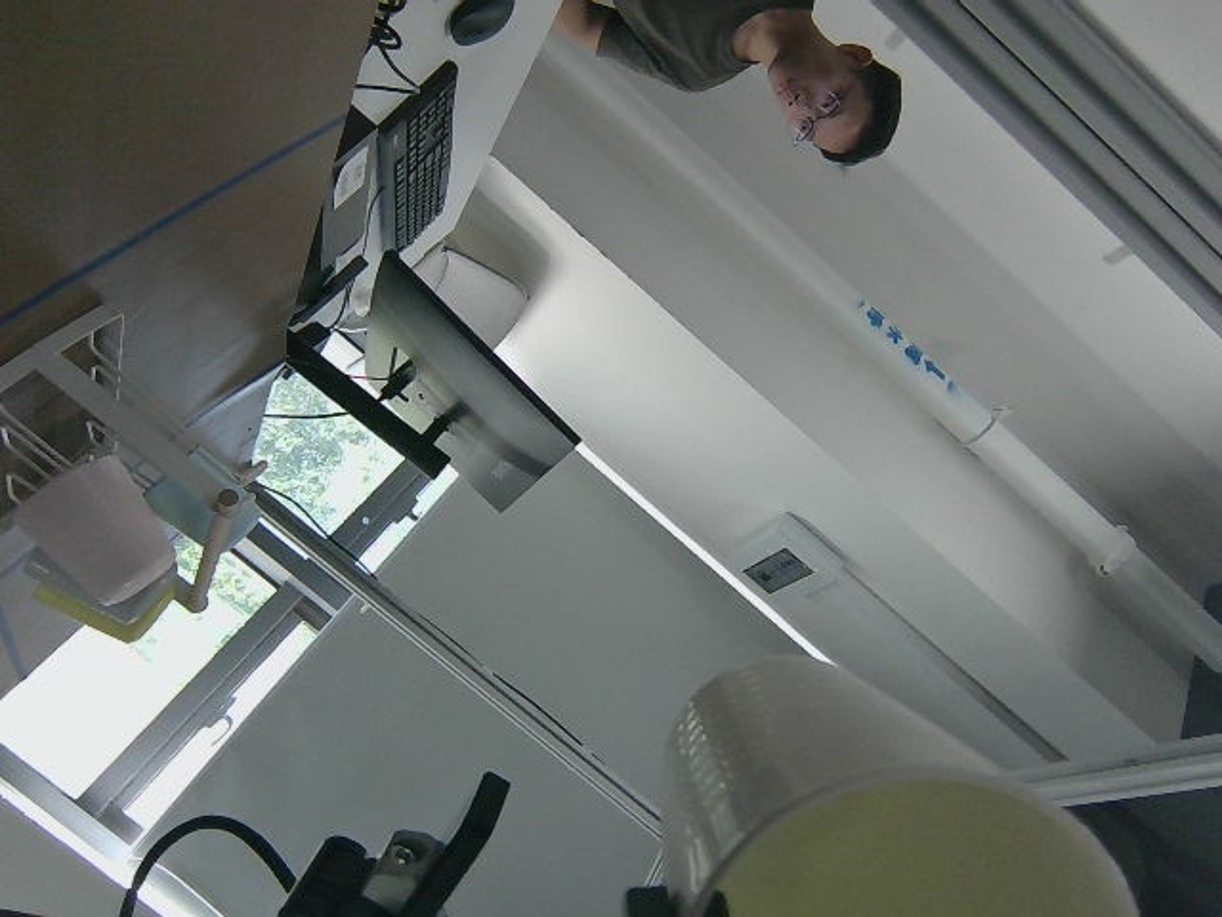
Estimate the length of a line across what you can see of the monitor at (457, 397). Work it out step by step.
Actual span: about 31.3 cm
Edges: (371, 311), (538, 478)
Span in the image = sqrt((538 - 371)^2 + (478 - 311)^2) = 236 px
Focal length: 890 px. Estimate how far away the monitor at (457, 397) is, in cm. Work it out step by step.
Depth = focal length * actual span / span in the image = 890 * 31.3 / 236 = 118.0 cm
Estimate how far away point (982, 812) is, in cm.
18.8
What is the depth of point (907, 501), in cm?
250.3
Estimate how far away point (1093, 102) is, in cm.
45.7
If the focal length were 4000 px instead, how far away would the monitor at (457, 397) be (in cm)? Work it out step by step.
Depth = focal length * actual span / span in the image = 4000 * 31.3 / 236 = 530.5 cm
